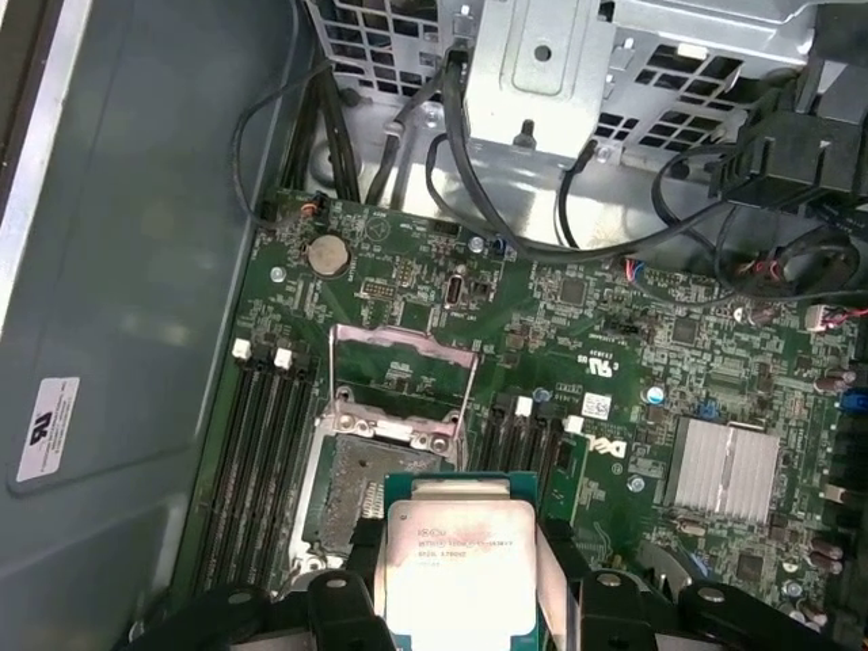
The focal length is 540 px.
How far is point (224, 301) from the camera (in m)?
0.26
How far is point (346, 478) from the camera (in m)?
0.26
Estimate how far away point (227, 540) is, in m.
0.26
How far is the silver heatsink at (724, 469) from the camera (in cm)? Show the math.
Real size ≈ 4.7 cm
Edges: (672, 459), (773, 480)
Size in the image = sqrt((773 - 672)^2 + (480 - 459)^2) = 103 px
Depth = focal length * real size / size in the image = 540 * 4.7 / 103 = 24.6 cm
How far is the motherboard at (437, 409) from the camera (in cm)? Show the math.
Real size ≈ 30.3 cm
Edges: (216, 395), (833, 436)
Size in the image = sqrt((833 - 216)^2 + (436 - 395)^2) = 618 px
Depth = focal length * real size / size in the image = 540 * 30.3 / 618 = 26.5 cm
